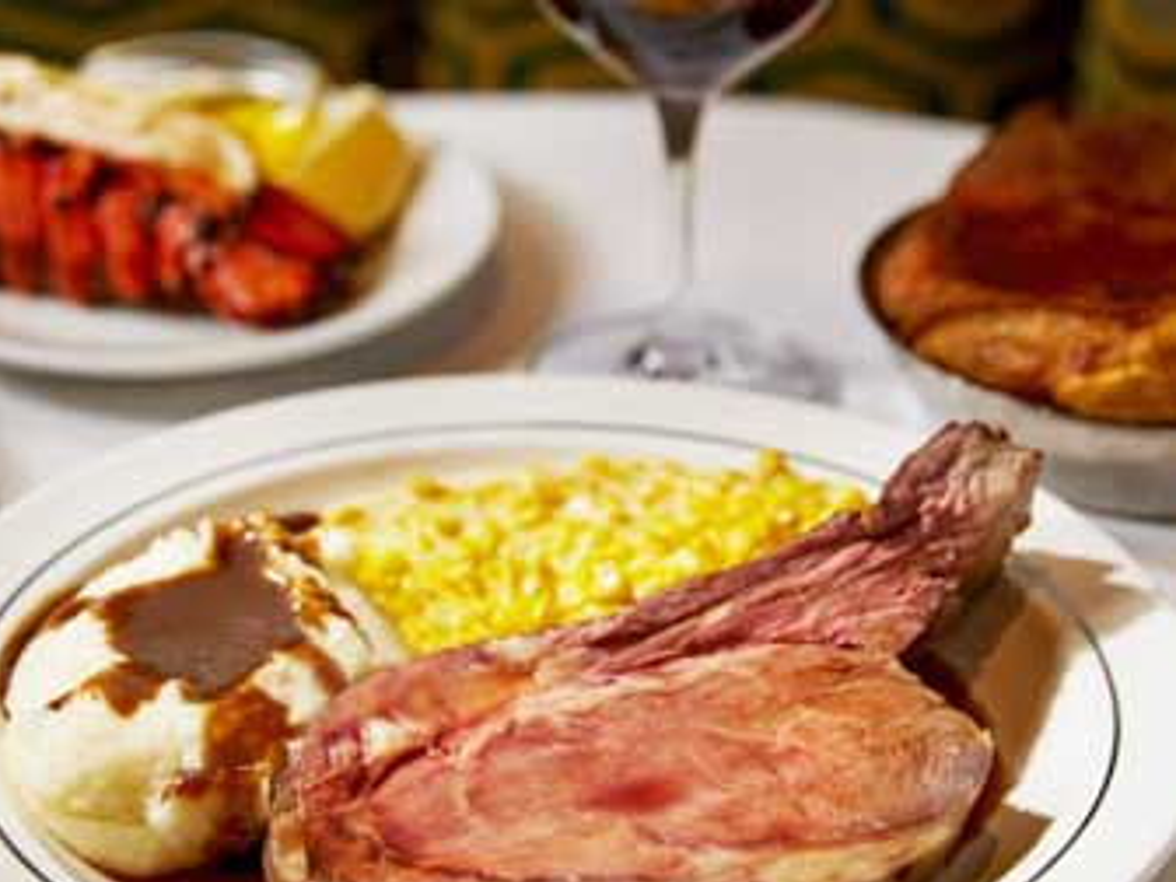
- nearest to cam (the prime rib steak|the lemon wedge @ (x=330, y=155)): The prime rib steak.
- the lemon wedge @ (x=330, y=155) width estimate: 4.3 cm.
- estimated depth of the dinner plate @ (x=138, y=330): 112.8 cm.
